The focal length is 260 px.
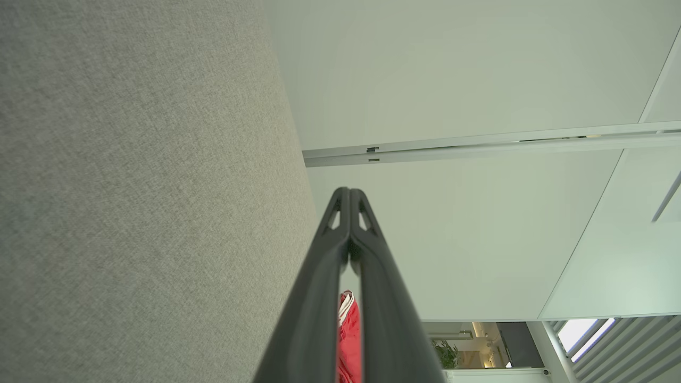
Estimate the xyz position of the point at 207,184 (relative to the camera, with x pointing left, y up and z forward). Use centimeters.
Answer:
(10.0, -0.2, 19.6)

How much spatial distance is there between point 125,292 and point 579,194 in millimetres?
1024

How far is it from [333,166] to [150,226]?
2.099ft

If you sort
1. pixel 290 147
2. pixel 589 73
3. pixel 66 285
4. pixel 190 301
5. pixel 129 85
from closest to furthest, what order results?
pixel 66 285, pixel 129 85, pixel 190 301, pixel 290 147, pixel 589 73

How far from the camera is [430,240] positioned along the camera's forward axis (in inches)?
35.31

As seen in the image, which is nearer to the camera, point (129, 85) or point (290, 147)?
point (129, 85)

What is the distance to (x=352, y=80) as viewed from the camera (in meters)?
0.625

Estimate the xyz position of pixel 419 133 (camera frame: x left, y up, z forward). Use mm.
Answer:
(-212, 128, 688)

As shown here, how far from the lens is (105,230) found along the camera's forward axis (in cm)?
12.5

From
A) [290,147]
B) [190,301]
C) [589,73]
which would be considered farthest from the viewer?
[589,73]

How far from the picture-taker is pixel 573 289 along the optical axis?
998 mm

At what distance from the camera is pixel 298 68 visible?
62.4 centimetres

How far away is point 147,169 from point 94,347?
3.64 inches

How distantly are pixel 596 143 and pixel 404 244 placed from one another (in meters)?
0.617

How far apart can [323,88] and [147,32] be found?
20.53 inches

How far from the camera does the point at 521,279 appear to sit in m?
0.979

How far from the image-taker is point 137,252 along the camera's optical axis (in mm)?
141

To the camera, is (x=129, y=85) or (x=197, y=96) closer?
(x=129, y=85)

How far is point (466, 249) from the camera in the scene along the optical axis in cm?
90.6

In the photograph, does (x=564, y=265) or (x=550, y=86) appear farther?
(x=564, y=265)

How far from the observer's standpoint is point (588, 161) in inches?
27.11

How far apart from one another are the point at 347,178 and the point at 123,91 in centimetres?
67.9

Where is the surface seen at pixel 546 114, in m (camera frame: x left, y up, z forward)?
(-0.510, 0.166, 0.626)
